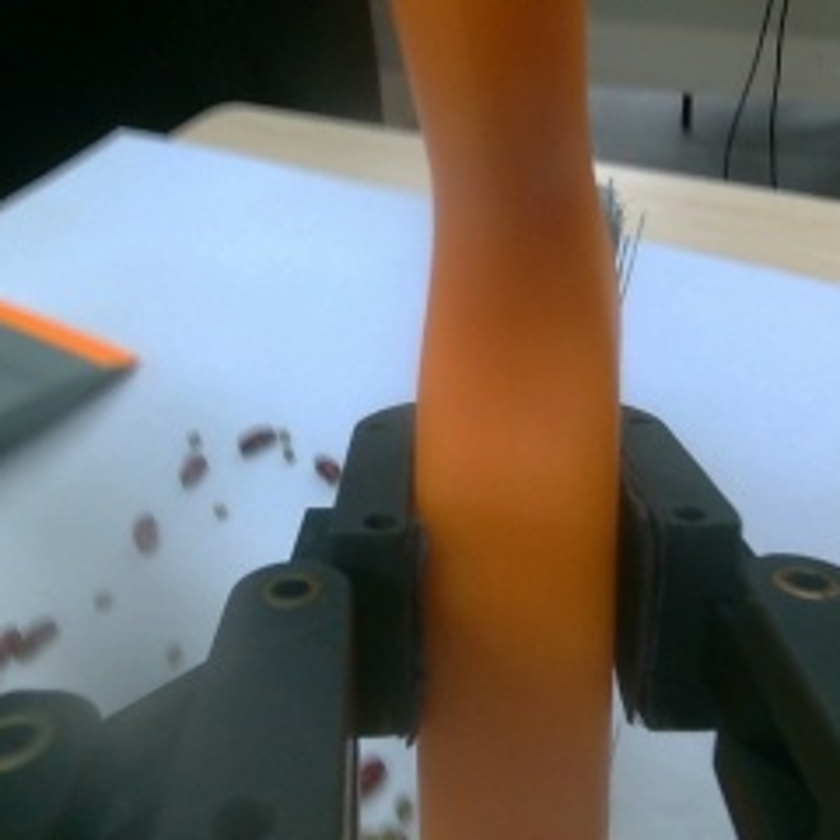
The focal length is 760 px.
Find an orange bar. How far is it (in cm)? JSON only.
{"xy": [519, 376], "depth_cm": 7.9}
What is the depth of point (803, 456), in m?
0.278
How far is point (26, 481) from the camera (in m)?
0.334
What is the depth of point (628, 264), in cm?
37.1
